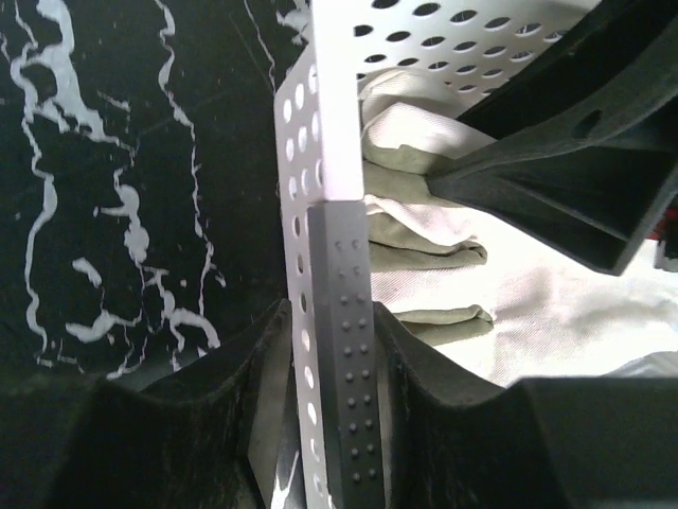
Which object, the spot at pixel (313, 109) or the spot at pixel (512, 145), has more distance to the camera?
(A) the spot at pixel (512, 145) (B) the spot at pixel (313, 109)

(A) the spot at pixel (512, 145)

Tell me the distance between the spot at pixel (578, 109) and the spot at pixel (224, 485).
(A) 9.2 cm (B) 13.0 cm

(B) 13.0 cm

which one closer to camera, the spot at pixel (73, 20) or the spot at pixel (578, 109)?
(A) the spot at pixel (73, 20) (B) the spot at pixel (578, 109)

(B) the spot at pixel (578, 109)

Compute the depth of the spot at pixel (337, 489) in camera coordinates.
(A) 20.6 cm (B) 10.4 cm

(B) 10.4 cm

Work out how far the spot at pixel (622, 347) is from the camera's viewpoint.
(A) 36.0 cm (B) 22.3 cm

(B) 22.3 cm

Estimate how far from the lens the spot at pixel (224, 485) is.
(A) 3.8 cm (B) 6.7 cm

(B) 6.7 cm

